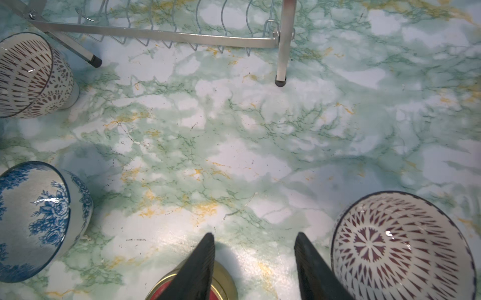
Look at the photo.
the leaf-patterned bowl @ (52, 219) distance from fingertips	0.299 meters
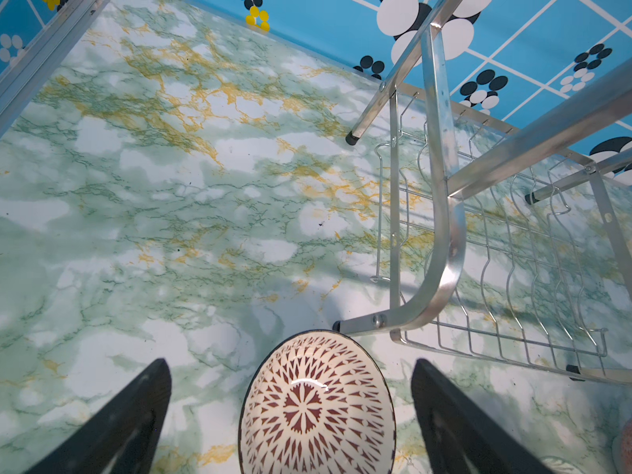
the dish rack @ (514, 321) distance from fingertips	0.376 meters
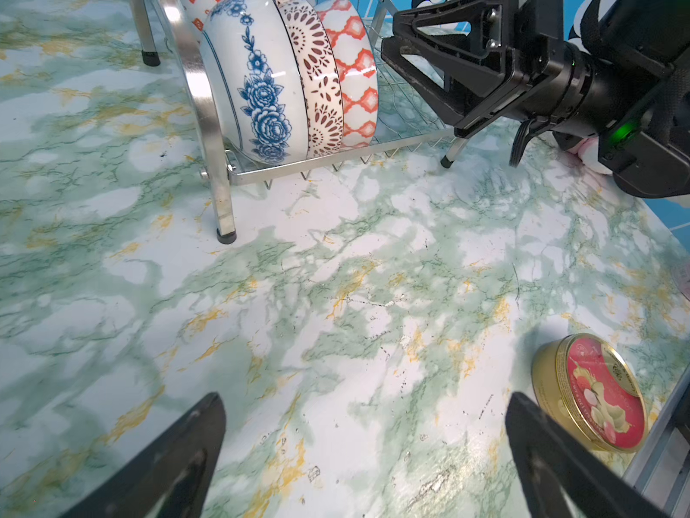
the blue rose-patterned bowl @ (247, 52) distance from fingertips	0.191 meters
